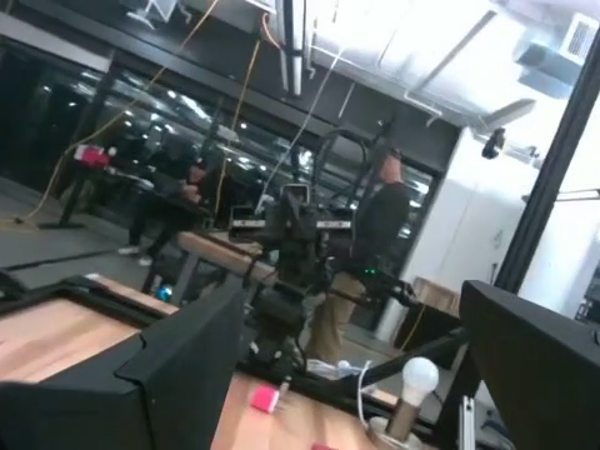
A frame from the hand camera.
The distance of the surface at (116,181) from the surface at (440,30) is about 355 cm.
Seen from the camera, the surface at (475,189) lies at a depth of 456 cm.
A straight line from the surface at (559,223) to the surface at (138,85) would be 469 cm long.
